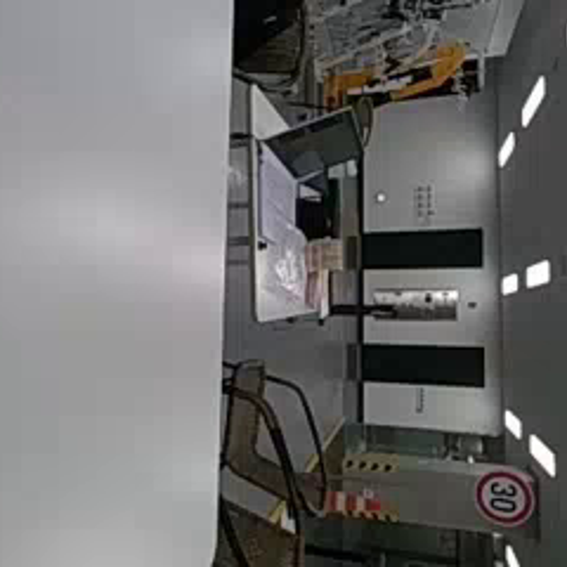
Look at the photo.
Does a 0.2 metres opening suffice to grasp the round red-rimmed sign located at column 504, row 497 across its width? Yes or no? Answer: no
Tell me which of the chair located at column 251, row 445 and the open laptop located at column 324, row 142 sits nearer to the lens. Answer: the open laptop
